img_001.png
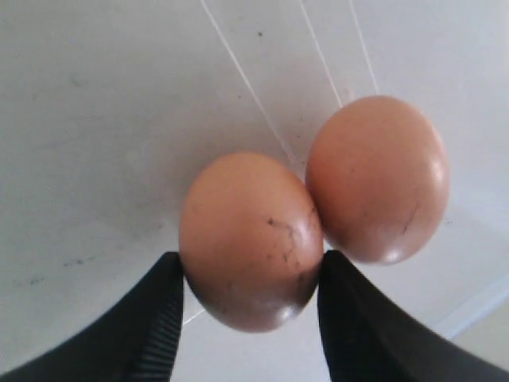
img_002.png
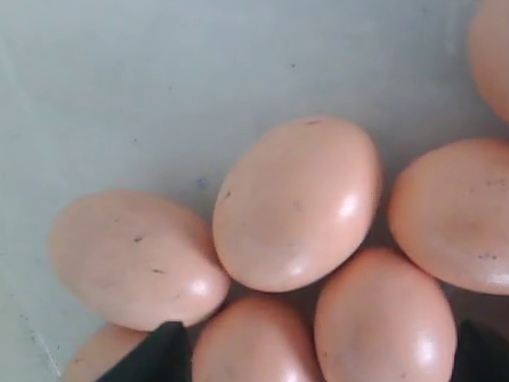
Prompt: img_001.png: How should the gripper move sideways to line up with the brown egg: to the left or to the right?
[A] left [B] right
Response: B

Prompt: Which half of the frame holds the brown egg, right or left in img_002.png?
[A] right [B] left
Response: A

